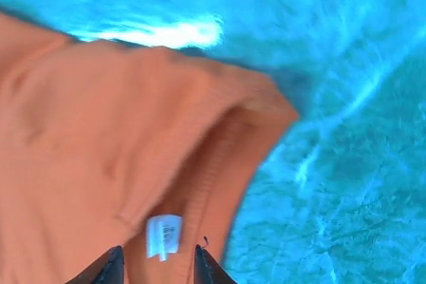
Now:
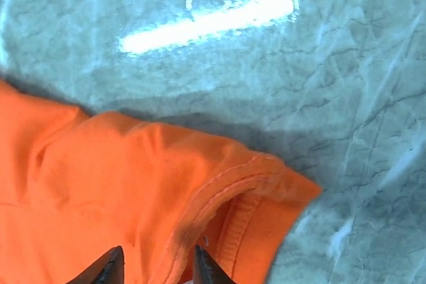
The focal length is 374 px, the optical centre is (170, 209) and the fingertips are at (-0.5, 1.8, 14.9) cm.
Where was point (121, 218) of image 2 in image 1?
[103, 151]
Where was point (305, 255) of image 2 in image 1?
[275, 183]
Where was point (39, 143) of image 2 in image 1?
[14, 71]
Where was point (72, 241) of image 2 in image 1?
[35, 183]
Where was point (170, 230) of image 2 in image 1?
[158, 156]
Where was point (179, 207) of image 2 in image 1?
[171, 130]
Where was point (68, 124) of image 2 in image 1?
[53, 50]
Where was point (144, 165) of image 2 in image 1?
[137, 91]
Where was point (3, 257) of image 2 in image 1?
out of view
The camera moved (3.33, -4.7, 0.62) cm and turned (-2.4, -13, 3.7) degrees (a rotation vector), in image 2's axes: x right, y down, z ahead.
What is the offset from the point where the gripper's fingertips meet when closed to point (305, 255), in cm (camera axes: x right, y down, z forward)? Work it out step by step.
Same point in image 1: (275, 183)
Lens distortion: small
Corrected for the turn = (275, 183) rotated by (2.4, 13, -3.7) degrees = (373, 153)
Parallax in y = 153 - 255 = -102 px
Pixels from centre = 153 - 209 = -56 px
Depth = (focal length * move down - pixels from centre * move ahead) / parallax = (374 * (-4.7) - (-56) * 0.62) / (-102) = (-1757.8 - (-34.72)) / (-102) = -1723.08 / (-102) = 16.9 cm
Right of the camera = (x - centre x) * depth / focal length = (305 - 170) * 16.9 / 374 = 6.1 cm
Down from the camera = (y - centre y) * depth / focal length = (255 - 209) * 16.9 / 374 = 2.1 cm
From the fingertips = (right, down, depth) - fingertips = (6.1, 2.1, 16.9) - (-0.5, 1.8, 14.9) = (6.6, 0.3, 2.0) cm
Would the fingertips close on that exact spot? no
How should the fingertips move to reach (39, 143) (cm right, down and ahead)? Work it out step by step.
Same point in image 1: (14, 71)
Lens distortion: small
Corrected for the turn = (14, 71) rotated by (2.4, 13, -3.7) degrees = (96, 70)
Parallax in y = 70 - 143 = -73 px
Pixels from centre = 70 - 209 = -139 px
Depth = (focal length * move down - pixels from centre * move ahead) / parallax = (374 * (-4.7) - (-139) * 0.62) / (-73) = (-1757.8 - (-86.18)) / (-73) = -1671.62 / (-73) = 22.9 cm
Right of the camera = (x - centre x) * depth / focal length = (39 - 170) * 22.9 / 374 = -8.0 cm
Down from the camera = (y - centre y) * depth / focal length = (143 - 209) * 22.9 / 374 = -4.0 cm
From the fingertips = (right, down, depth) - fingertips = (-8.0, -4.0, 22.9) - (-0.5, 1.8, 14.9) = (-7.5, -5.8, 8.0) cm
Would the fingertips close on that exact spot? no
